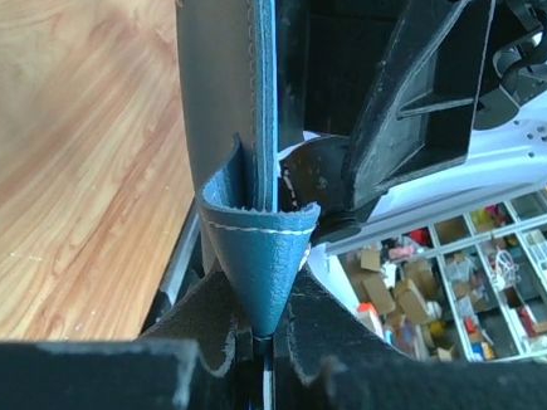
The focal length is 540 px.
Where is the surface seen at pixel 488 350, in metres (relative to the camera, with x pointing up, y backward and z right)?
(-1.197, -4.554, 1.777)

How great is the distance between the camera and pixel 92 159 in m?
0.365

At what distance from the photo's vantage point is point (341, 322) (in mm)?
86

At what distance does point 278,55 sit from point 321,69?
36 mm

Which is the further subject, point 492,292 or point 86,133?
point 492,292

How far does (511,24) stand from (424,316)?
178.00 inches

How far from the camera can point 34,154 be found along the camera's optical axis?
31.1 cm

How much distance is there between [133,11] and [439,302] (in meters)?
4.744

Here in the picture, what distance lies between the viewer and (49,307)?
0.285 m

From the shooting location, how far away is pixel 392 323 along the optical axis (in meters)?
4.527

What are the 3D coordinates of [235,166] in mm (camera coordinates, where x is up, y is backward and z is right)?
(7, -98, -7)

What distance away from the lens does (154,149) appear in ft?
1.484

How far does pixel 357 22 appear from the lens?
21.4cm

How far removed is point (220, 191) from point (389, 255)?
4703 mm

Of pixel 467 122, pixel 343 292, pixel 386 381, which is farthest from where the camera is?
pixel 343 292

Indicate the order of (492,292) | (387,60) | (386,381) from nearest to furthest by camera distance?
(386,381) → (387,60) → (492,292)

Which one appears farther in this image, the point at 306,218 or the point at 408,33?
the point at 408,33

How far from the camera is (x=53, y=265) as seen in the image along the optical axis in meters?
0.299

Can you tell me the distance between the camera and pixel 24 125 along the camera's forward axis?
1.021 ft

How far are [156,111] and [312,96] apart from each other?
28.3 centimetres

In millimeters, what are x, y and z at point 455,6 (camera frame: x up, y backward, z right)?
(64, -173, 59)

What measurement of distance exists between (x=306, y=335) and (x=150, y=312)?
0.311 m

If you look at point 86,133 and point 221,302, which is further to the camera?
point 86,133
